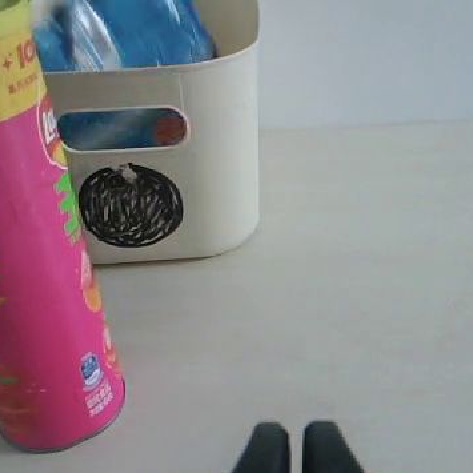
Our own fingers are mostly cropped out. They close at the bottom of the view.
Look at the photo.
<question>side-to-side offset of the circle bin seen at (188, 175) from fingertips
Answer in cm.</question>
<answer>7.1 to the left</answer>
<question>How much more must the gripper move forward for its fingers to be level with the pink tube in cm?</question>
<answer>15.2</answer>
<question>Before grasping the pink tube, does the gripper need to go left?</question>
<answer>Yes.</answer>
